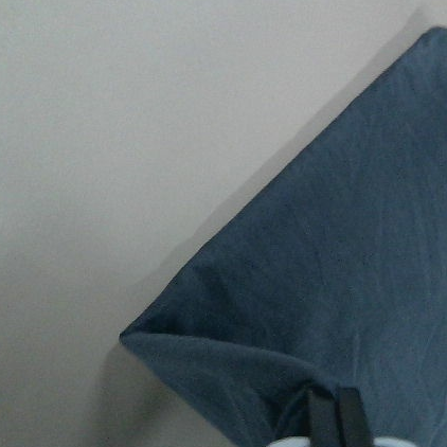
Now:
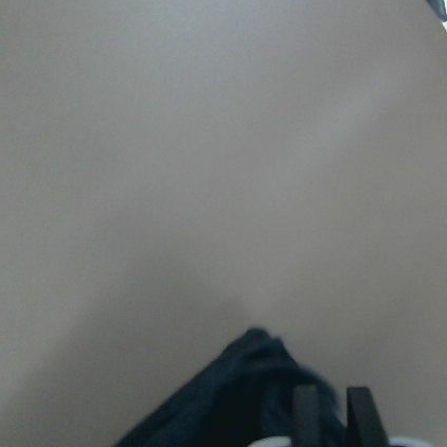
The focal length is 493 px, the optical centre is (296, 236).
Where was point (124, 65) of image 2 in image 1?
out of view
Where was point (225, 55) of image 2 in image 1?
out of view
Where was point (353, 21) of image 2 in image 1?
out of view
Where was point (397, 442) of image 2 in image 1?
on the gripper
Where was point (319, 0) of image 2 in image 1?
out of view
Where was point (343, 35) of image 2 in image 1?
out of view
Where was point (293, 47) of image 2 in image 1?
out of view
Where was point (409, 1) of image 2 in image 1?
out of view
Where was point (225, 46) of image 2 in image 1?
out of view
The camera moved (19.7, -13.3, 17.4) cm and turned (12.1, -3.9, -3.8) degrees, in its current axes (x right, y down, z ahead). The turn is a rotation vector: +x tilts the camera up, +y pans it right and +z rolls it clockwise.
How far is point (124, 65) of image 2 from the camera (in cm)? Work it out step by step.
Same point in image 1: out of view, so can't triangulate
Depth ≈ 27.3 cm
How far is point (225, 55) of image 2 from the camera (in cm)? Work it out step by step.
Same point in image 1: out of view, so can't triangulate
Depth ≈ 30.7 cm
